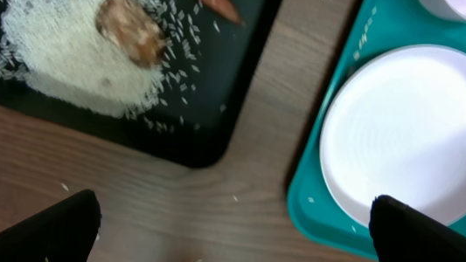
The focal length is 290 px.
Lateral shift needed to align the end effector with the teal tray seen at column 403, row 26? Reply in plain English. -> That's 0.163 meters to the right.
Work out how far the teal tray is from the camera's viewpoint. Reply in plain English. -> Around 0.273 meters.
Where is the teal tray vertically relative to where my hand is pointing, in the wrist camera image? Reply in plain English. -> Move 0.021 meters up.
